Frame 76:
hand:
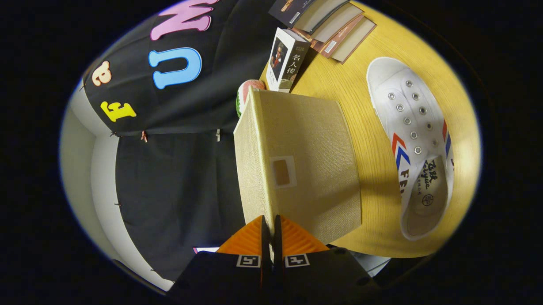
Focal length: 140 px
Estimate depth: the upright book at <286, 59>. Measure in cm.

approximately 28.2 cm

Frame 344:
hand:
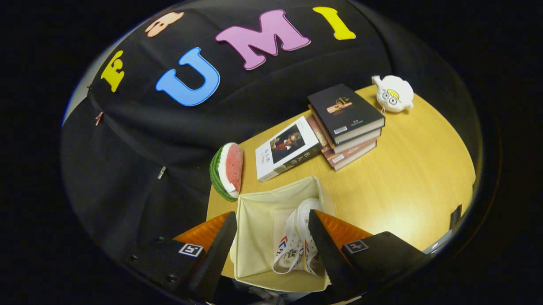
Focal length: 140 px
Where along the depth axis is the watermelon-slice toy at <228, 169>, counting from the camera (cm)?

approximately 55.9 cm

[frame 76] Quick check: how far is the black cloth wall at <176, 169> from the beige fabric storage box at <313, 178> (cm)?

approximately 106.3 cm

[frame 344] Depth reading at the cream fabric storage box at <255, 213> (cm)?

approximately 33.3 cm

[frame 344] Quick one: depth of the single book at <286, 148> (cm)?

approximately 50.3 cm

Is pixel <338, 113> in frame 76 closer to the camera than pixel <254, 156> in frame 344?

yes

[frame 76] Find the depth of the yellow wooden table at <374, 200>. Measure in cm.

approximately 18.6 cm

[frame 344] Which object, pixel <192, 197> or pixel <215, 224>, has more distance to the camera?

pixel <192, 197>

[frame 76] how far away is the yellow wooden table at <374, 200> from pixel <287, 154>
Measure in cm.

approximately 18.1 cm

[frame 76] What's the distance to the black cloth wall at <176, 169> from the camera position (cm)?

approximately 90.7 cm

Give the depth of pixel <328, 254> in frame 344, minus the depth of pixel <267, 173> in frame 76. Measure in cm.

-7.0 cm

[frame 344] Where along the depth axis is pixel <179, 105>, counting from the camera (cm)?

approximately 63.6 cm

